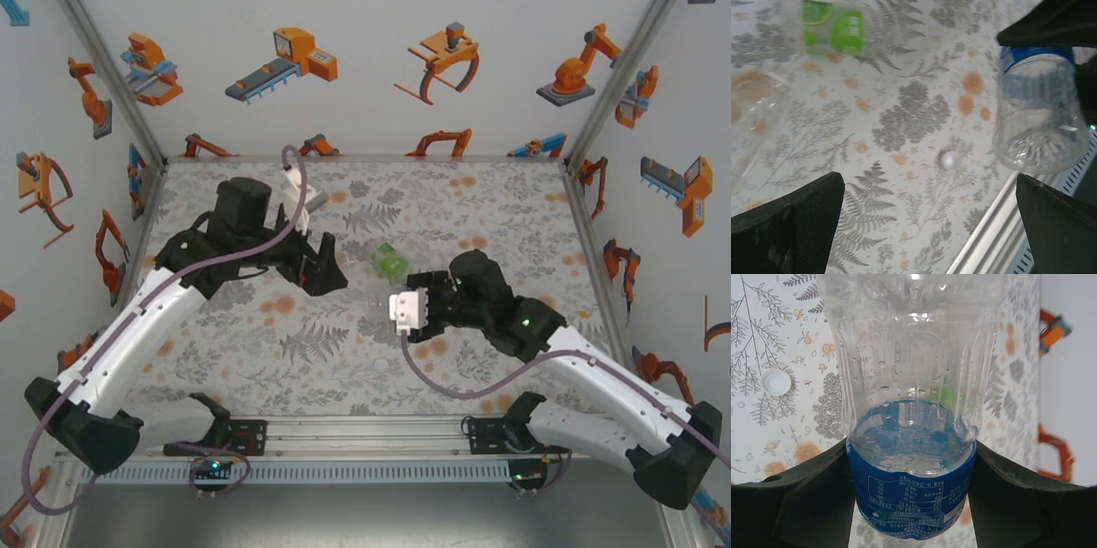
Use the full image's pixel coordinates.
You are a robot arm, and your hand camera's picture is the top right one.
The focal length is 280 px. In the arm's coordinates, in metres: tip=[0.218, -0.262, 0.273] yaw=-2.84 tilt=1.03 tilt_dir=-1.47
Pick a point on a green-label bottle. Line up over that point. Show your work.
Green-label bottle: at (836, 28)
Going straight down, the gripper lands at: (871, 178)
Error right in the image ≈ -0.057 m
Error up in the image ≈ 0.185 m
Image right, in the arm's axes = (cos(yaw), sin(yaw)) = (cos(-2.84), sin(-2.84)) = (-0.955, -0.297)
Image up, in the arm's axes = (-sin(yaw), cos(yaw)) = (0.297, -0.955)
Move = error right * image right + error up * image up = -0.057 * (-0.955, -0.297) + 0.185 * (0.297, -0.955) = (0.109, -0.160) m
Goal = tip + move = (0.218, -0.262) + (0.109, -0.160) = (0.327, -0.422) m
Length of the move = sqrt(0.109^2 + (-0.160)^2) = 0.194 m
Already lined up (within 0.02 m)? 0.194 >= 0.02, so no
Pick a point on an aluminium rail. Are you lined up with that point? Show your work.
Aluminium rail: at (986, 256)
Going straight down, the gripper lands at: (871, 178)
Error right in the image ≈ 0.189 m
Error up in the image ≈ -0.124 m
Image right, in the arm's axes = (cos(yaw), sin(yaw)) = (cos(-2.84), sin(-2.84)) = (-0.955, -0.297)
Image up, in the arm's axes = (-sin(yaw), cos(yaw)) = (0.297, -0.955)
Move = error right * image right + error up * image up = 0.189 * (-0.955, -0.297) + (-0.124) * (0.297, -0.955) = (-0.217, 0.062) m
Goal = tip + move = (0.218, -0.262) + (-0.217, 0.062) = (0.001, -0.200) m
Length of the move = sqrt((-0.217)^2 + 0.062^2) = 0.226 m
Lined up (within 0.02 m)? 0.226 >= 0.02, so no
